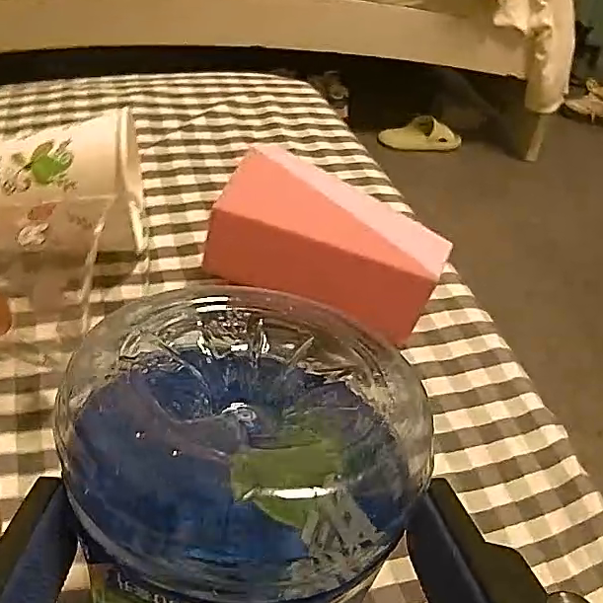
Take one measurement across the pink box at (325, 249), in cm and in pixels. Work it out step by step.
Physical span ~ 9.6 cm
Opposite edges: (219, 196), (427, 300)
Span in pixels = sqrt((427 - 219)**2 + (300 - 196)**2) = 233 px
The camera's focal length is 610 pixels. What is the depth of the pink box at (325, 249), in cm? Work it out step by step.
Depth = focal length * physical span / span in pixels = 610 * 9.6 / 233 = 25.1 cm
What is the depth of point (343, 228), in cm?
24.3
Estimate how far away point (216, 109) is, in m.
0.427
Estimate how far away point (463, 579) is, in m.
0.085
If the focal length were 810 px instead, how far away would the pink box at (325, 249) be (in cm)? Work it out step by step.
Depth = focal length * physical span / span in pixels = 810 * 9.6 / 233 = 33.4 cm
